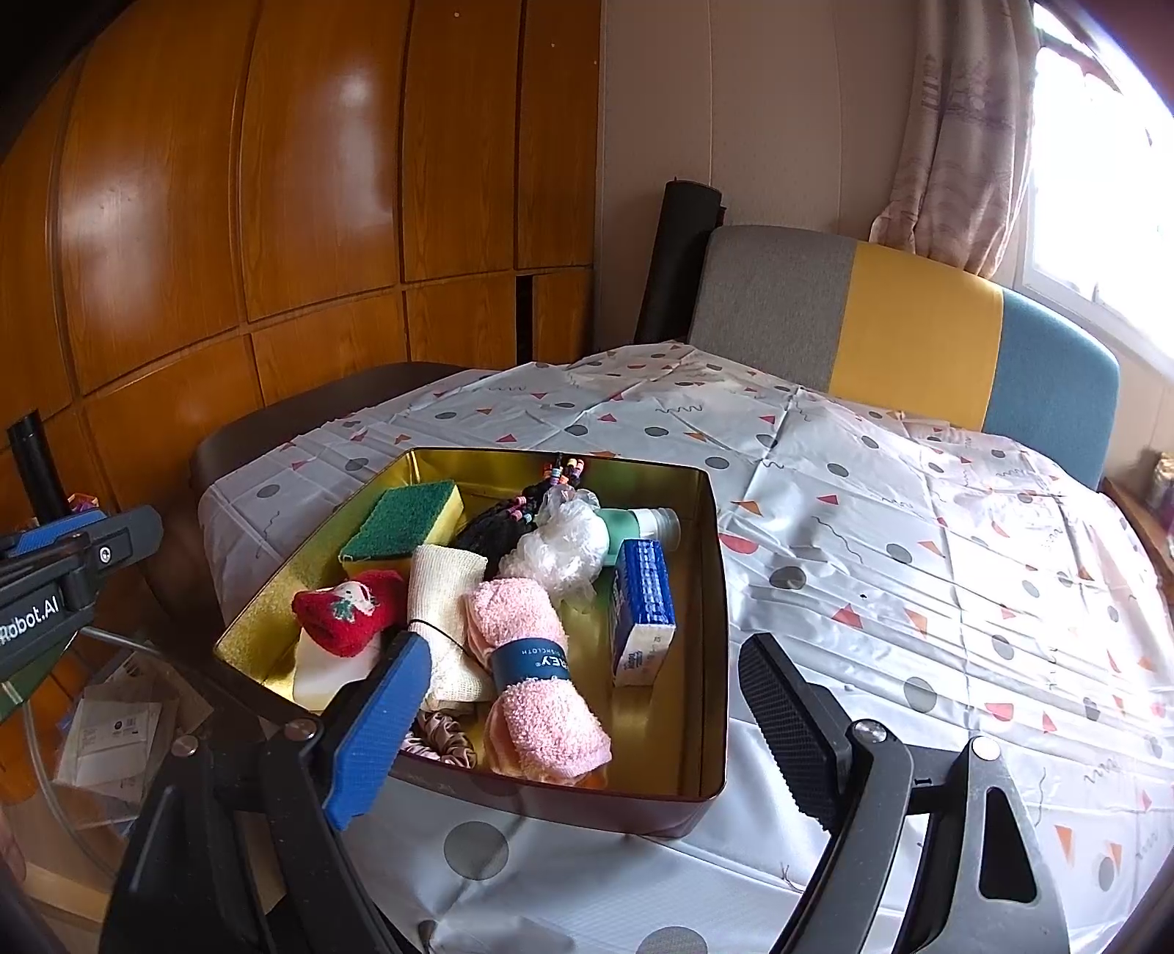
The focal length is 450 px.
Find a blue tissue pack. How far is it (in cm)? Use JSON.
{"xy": [643, 613], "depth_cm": 22.1}
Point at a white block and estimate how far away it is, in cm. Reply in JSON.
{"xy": [323, 672], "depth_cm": 21.9}
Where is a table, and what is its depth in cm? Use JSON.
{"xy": [918, 558], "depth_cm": 35.0}
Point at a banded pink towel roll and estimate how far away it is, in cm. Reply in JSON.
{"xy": [536, 676], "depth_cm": 20.8}
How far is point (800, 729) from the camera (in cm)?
7.3
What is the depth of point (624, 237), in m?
1.312
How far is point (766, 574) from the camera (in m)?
0.337
